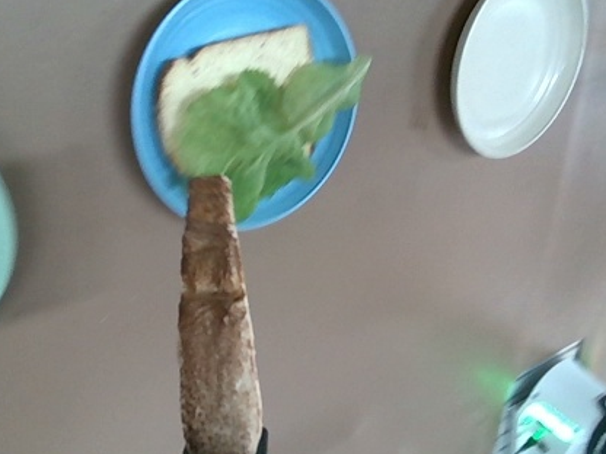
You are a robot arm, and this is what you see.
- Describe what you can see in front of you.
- A slice of bread topped with a green lettuce leaf sits on a blue plate, and another slice of bread, seen edge-on, is held close to the camera. A white dish is at the upper right, and part of a pale green object shows at the left edge. At the lower right is a white device with a glowing green light, all on a plain brownish surface.
- Out of the spot at (40, 255) and the spot at (412, 216), which one is the farther away?
- the spot at (412, 216)
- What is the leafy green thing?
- A lettuce leaf.
- Distance of the held slice near (219, 345) from the lens? Round it.
- 5 in
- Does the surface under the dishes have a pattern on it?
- No, it looks plain and brownish, with only soft shadows and reflections.
